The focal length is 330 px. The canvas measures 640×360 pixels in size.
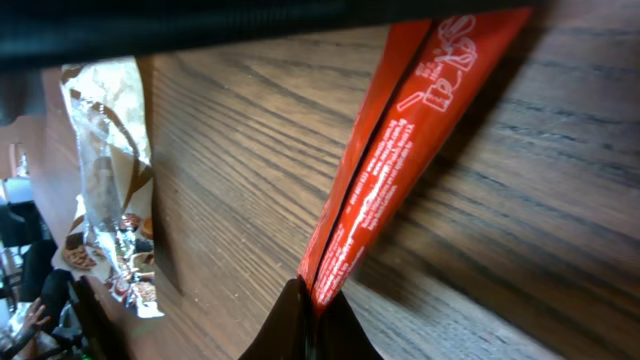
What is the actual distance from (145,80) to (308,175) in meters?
0.15

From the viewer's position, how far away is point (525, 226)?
0.08 meters

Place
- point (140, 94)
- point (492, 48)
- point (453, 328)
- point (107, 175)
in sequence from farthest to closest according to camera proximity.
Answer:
point (107, 175) > point (140, 94) > point (453, 328) > point (492, 48)

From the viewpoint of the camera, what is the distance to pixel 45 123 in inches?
18.48

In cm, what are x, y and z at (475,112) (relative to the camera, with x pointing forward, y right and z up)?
(8.1, 4.0, 1.7)

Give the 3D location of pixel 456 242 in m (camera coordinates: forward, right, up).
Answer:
(0.091, 0.039, -0.018)

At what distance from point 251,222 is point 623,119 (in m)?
0.14

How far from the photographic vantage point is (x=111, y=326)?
41.2cm

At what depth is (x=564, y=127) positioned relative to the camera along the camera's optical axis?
0.07 metres

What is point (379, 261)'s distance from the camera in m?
0.11

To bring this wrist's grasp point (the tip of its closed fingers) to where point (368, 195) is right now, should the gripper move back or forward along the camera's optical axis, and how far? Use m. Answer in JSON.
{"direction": "back", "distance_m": 0.021}

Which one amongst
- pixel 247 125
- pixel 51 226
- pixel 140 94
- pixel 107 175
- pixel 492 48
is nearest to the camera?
pixel 492 48

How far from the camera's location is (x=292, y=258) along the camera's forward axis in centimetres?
14.1

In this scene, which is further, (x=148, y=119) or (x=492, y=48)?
(x=148, y=119)

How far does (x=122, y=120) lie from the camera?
8.15 inches

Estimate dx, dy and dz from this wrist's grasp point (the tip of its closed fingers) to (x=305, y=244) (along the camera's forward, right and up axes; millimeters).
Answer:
(38, -5, 8)

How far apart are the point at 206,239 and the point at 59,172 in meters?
0.42

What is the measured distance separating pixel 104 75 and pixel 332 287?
197 millimetres

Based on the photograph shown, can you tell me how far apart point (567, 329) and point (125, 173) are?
9.57 inches

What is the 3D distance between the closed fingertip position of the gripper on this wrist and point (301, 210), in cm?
4.3

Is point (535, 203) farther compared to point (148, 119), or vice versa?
point (148, 119)

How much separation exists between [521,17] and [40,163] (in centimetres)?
72.5

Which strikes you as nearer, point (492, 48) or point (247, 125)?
point (492, 48)

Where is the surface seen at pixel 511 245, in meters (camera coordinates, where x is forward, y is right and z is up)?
(0.081, 0.049, -0.017)

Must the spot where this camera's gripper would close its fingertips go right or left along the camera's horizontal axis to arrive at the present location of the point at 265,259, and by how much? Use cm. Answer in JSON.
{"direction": "left", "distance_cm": 2.4}

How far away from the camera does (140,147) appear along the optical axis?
0.22 metres

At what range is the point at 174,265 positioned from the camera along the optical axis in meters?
0.23
